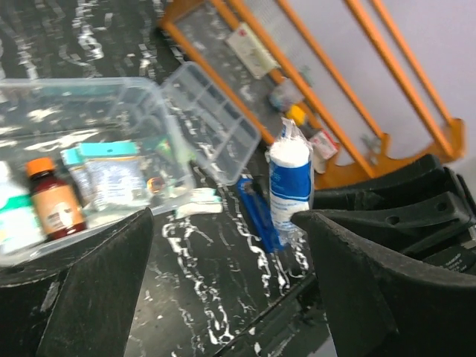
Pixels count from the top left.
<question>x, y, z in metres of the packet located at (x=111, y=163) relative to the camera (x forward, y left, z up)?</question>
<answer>(0.385, 0.160, 0.023)</answer>
